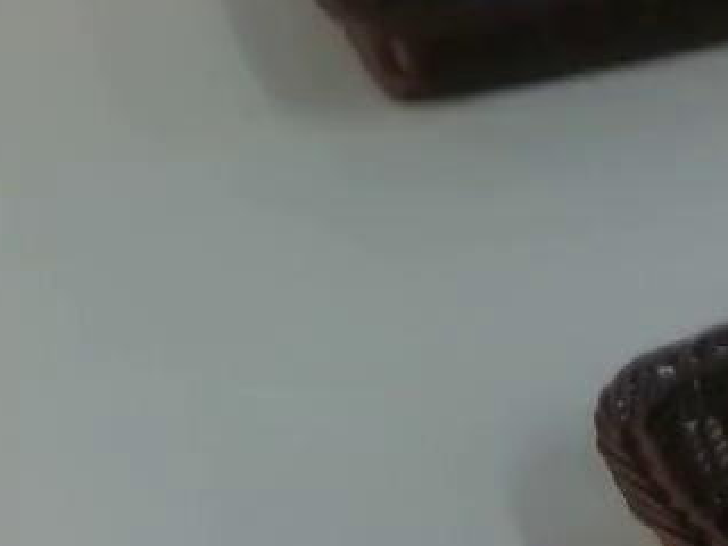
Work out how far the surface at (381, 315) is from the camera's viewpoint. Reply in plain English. Maybe 57.0 cm.
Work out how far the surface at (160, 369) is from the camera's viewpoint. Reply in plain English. Maybe 55.0 cm.
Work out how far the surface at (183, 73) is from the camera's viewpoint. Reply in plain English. Maybe 69.6 cm.
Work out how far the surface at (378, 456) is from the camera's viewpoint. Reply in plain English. Maybe 51.6 cm.
